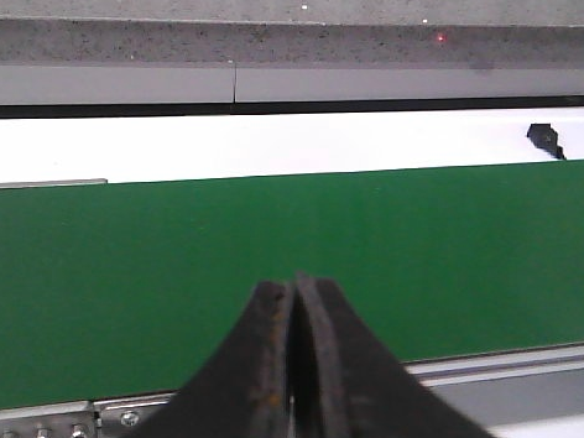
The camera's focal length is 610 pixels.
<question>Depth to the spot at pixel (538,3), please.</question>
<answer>24.6 in.</answer>
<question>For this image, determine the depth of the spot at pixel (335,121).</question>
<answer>23.4 in.</answer>
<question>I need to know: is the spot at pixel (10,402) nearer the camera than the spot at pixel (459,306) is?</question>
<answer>Yes.</answer>
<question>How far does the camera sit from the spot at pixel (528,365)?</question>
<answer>12.9 in.</answer>
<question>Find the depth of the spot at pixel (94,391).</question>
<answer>11.1 in.</answer>
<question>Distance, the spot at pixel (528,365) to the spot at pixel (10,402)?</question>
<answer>9.9 in.</answer>
